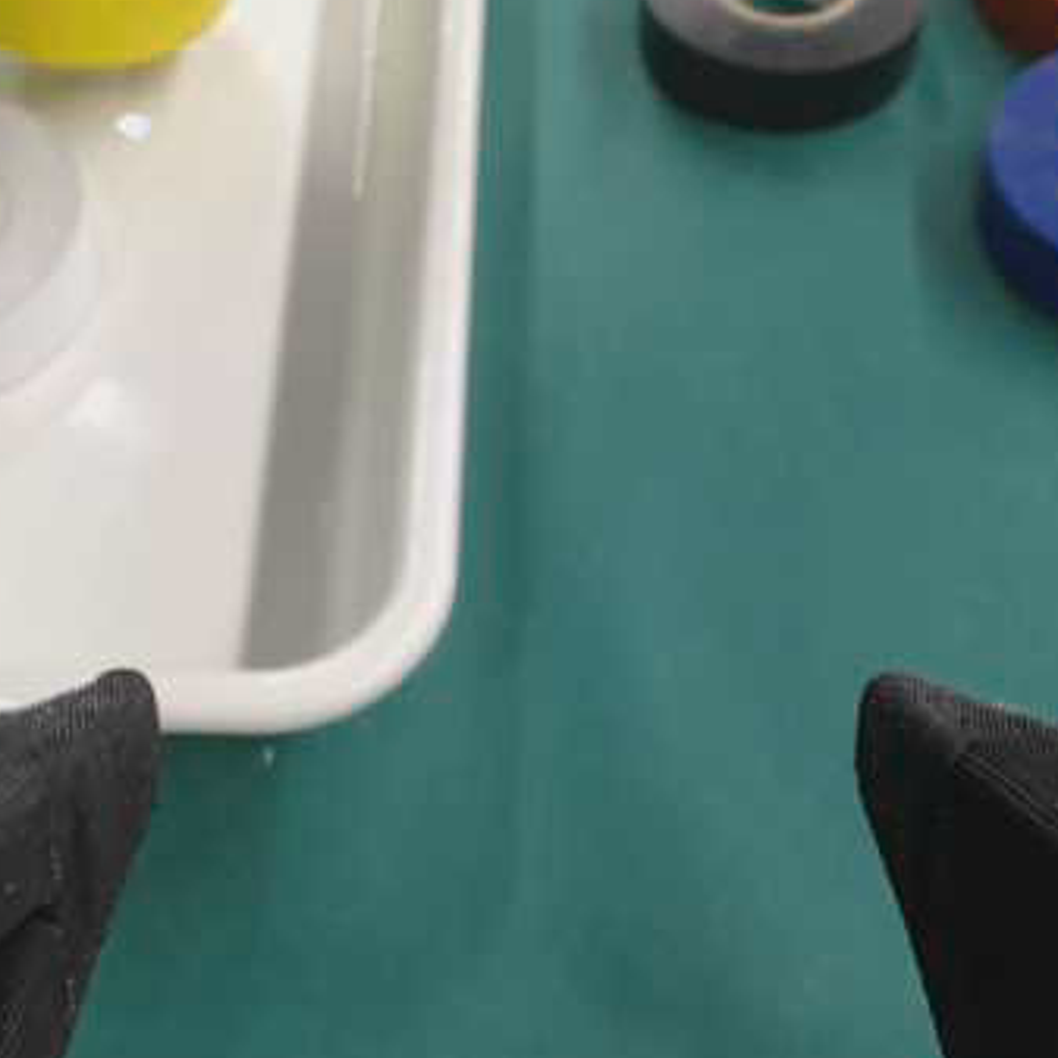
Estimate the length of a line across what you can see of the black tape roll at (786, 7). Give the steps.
Physical size ≈ 6.4 cm
Opposite edges: (642, 14), (924, 14)
Size in the image = 924 − 642 = 282 px
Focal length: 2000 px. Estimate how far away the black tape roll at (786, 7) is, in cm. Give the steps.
Depth = focal length × physical size / size in the image = 2000 × 6.4 / 282 = 45.4 cm
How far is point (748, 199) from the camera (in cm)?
44.8
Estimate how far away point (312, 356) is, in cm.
42.2
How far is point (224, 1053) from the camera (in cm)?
34.0
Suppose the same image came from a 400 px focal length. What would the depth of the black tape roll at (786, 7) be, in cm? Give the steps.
Depth = focal length × physical size / size in the image = 400 × 6.4 / 282 = 9.1 cm
